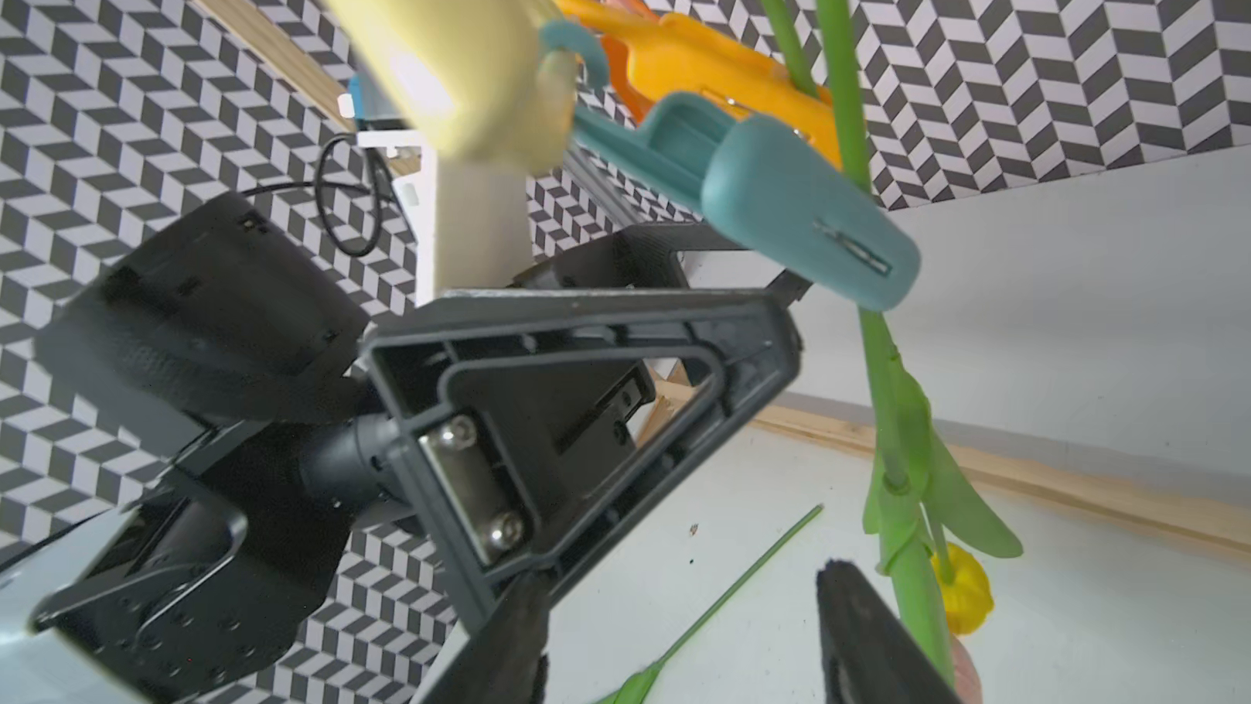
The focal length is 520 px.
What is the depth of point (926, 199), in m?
0.532
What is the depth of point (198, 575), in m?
0.170
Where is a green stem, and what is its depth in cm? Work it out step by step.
Location: (816, 510)
Edges: (655, 665), (820, 504)
Span in pixels = sqrt((820 - 655)^2 + (665 - 504)^2) = 231 px
Real span ≈ 17.7 cm
Depth = focal length * real span / span in pixels = 520 * 17.7 / 231 = 39.8 cm
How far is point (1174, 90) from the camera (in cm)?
35.5
